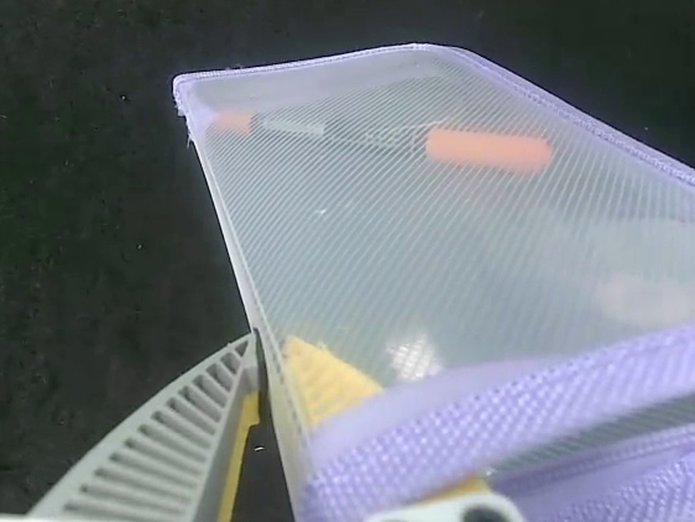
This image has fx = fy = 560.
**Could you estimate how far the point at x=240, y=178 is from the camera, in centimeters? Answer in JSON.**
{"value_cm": 23.6}

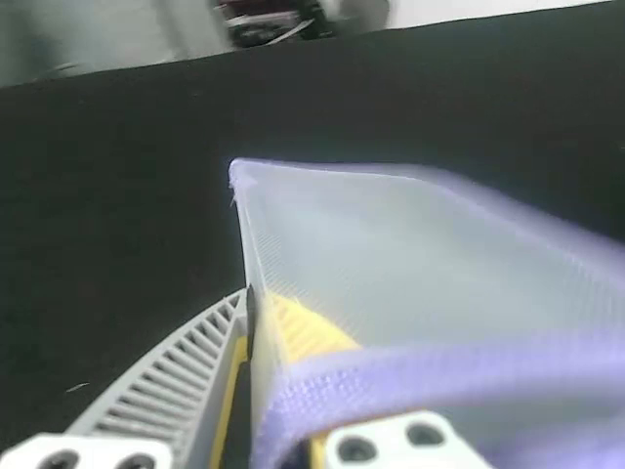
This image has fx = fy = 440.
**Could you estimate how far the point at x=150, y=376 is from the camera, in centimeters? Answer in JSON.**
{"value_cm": 9.6}

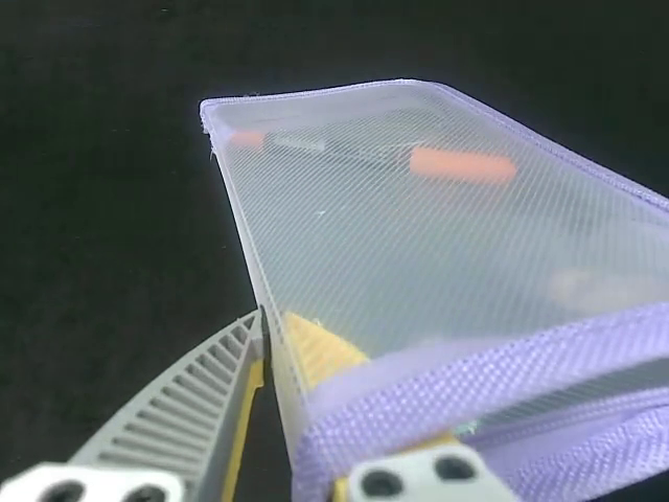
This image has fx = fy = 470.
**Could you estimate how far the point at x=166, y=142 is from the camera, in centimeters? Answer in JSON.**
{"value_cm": 25.5}

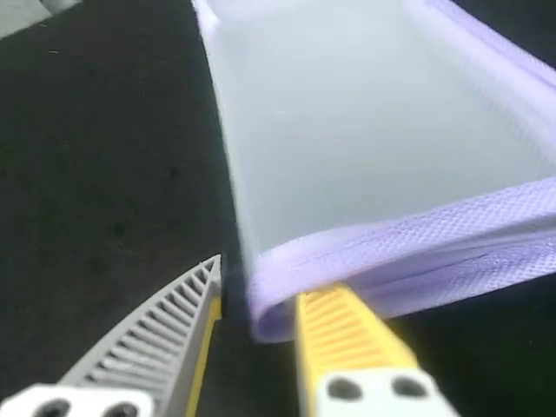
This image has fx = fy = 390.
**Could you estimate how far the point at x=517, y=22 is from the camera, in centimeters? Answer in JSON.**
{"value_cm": 24.5}

